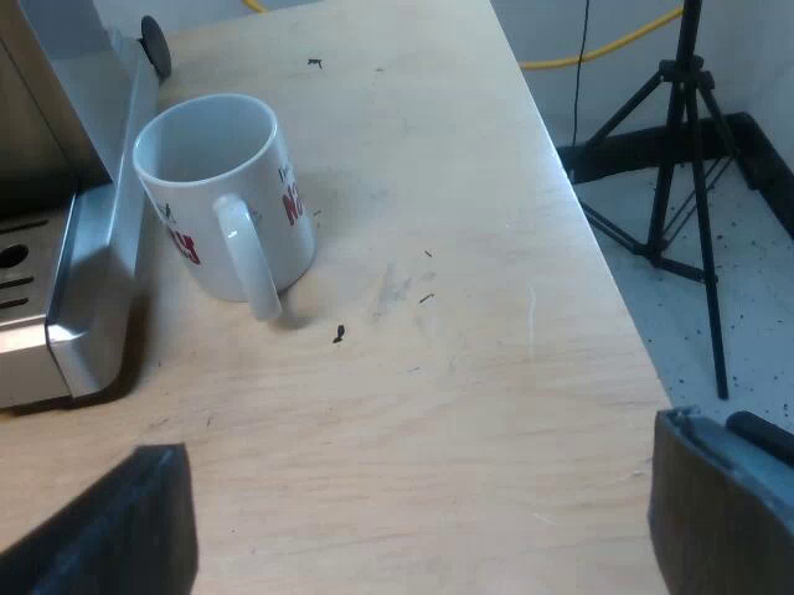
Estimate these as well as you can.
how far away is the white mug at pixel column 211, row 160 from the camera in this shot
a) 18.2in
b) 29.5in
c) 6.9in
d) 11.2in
a
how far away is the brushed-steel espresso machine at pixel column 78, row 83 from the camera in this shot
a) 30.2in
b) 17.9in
b
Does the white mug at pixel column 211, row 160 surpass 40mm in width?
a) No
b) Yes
b
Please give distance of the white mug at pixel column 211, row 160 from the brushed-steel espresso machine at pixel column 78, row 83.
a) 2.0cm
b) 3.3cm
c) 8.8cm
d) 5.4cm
c
